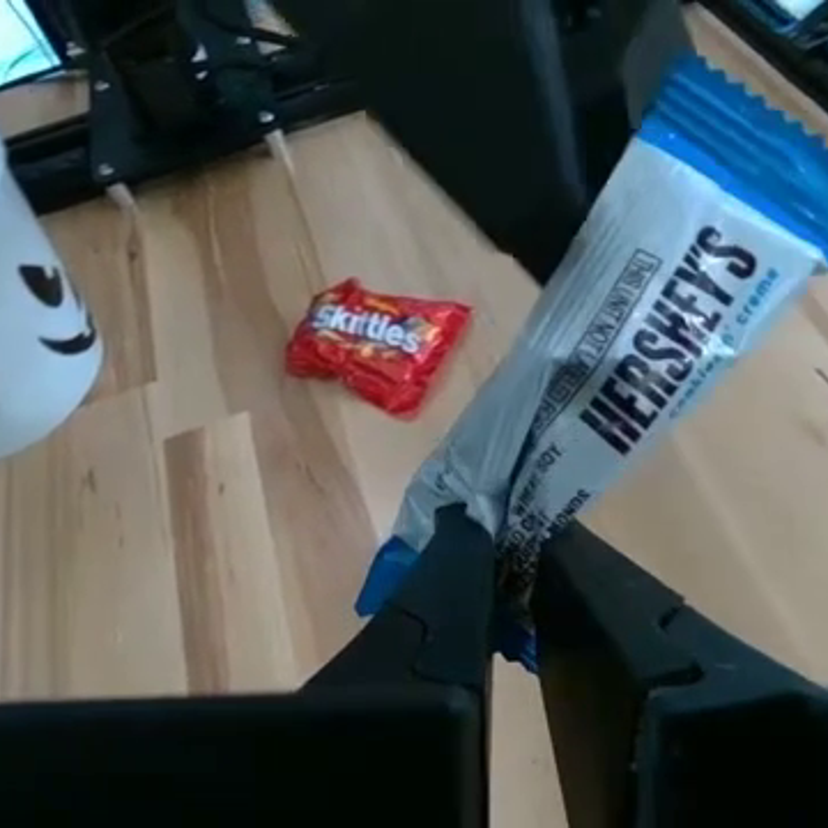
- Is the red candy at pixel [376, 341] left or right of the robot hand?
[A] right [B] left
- B
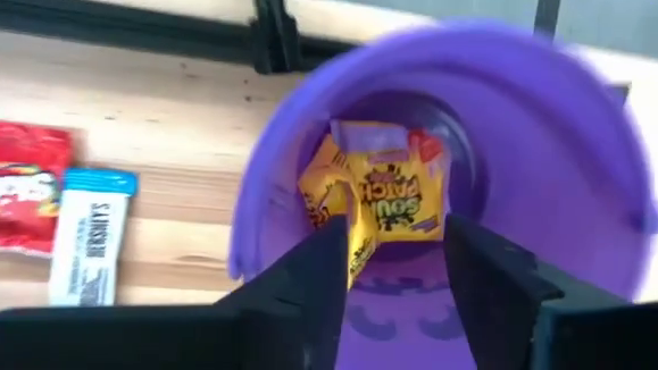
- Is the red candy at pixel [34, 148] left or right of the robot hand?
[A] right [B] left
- B
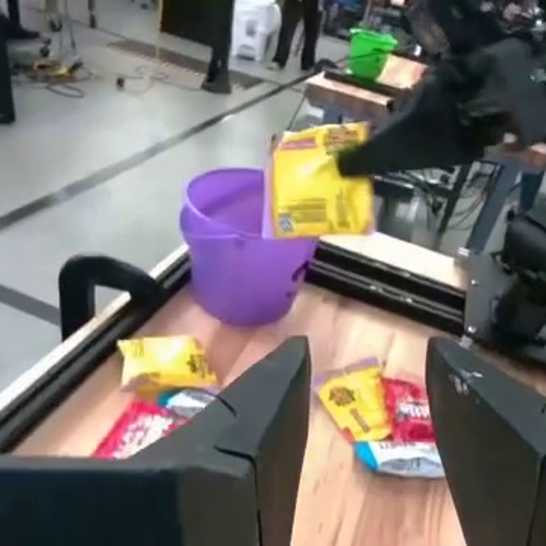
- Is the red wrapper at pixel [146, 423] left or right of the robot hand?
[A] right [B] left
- B
